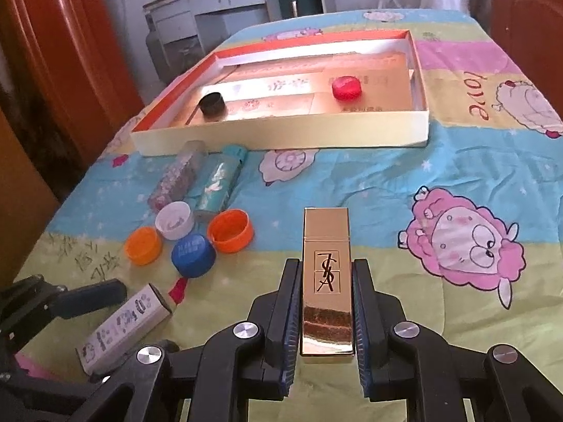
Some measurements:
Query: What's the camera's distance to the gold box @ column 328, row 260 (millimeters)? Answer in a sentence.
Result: From the lens, the gold box @ column 328, row 260 is about 113 millimeters away.
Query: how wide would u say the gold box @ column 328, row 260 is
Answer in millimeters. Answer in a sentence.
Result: The gold box @ column 328, row 260 is roughly 17 millimeters across.
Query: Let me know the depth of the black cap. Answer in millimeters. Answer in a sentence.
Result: The distance from the camera to the black cap is 336 millimeters.
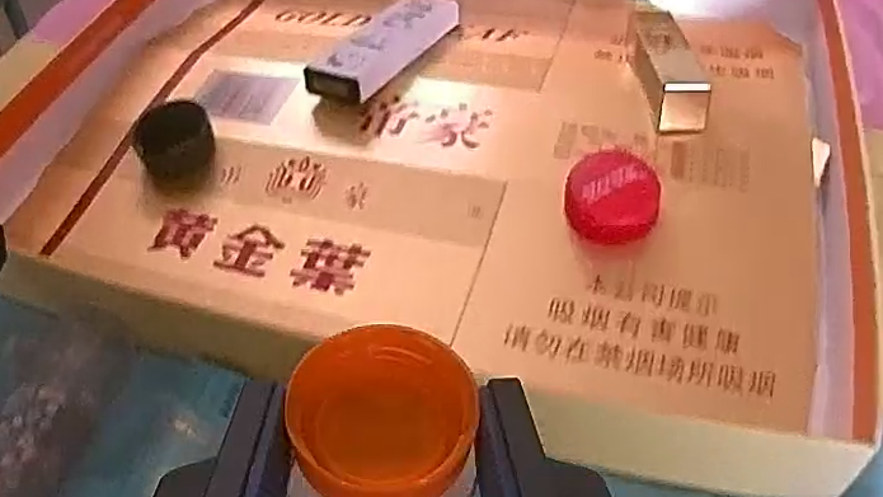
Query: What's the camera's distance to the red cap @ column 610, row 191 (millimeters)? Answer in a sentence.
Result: From the lens, the red cap @ column 610, row 191 is about 228 millimeters away.
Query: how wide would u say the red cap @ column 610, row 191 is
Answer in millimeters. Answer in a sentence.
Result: The red cap @ column 610, row 191 is roughly 30 millimeters across.
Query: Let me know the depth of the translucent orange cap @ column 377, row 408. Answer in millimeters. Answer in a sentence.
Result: The distance from the camera to the translucent orange cap @ column 377, row 408 is 119 millimeters.
